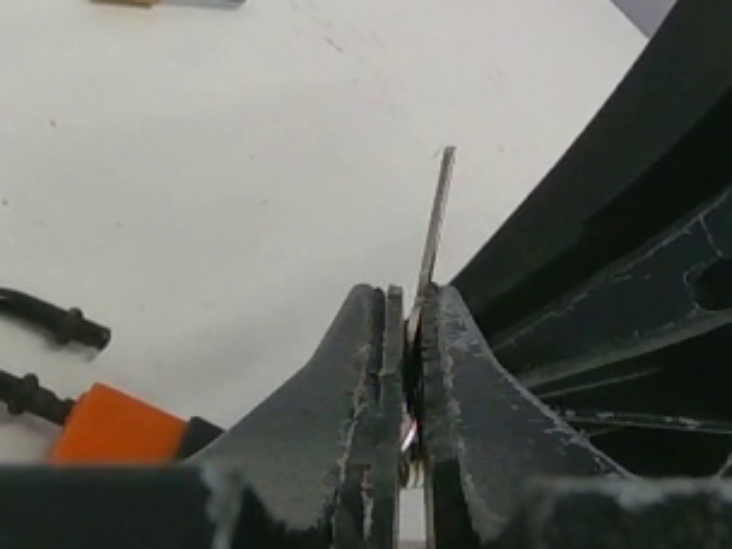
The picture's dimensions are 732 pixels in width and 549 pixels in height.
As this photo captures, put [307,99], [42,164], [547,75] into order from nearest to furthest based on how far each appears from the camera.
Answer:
[42,164], [307,99], [547,75]

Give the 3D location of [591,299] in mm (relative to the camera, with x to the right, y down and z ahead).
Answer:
(37, 4, 154)

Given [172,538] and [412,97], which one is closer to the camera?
[172,538]

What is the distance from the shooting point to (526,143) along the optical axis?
0.45 m

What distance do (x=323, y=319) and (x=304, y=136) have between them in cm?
8.7

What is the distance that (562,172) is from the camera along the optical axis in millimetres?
163

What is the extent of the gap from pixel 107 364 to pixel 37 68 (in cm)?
11.3

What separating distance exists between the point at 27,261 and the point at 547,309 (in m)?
0.17

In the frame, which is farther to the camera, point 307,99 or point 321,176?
point 307,99

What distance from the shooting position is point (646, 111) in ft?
0.50

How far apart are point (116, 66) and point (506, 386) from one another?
0.27 m

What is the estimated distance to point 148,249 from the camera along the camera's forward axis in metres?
0.29

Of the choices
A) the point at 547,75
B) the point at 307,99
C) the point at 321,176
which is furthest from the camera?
the point at 547,75

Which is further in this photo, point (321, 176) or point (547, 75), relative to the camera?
point (547, 75)

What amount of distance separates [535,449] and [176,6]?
0.33 meters

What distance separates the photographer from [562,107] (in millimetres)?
489

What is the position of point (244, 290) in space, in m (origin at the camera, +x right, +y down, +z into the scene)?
(-0.038, 0.004, 0.300)

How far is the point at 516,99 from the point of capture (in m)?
0.47

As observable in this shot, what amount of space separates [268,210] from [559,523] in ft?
0.98

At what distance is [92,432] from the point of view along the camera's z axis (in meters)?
0.23

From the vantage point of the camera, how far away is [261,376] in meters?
0.28

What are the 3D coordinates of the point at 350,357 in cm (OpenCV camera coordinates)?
(-0.2, 0.9, 11.0)

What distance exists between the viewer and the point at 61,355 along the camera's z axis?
10.02 inches
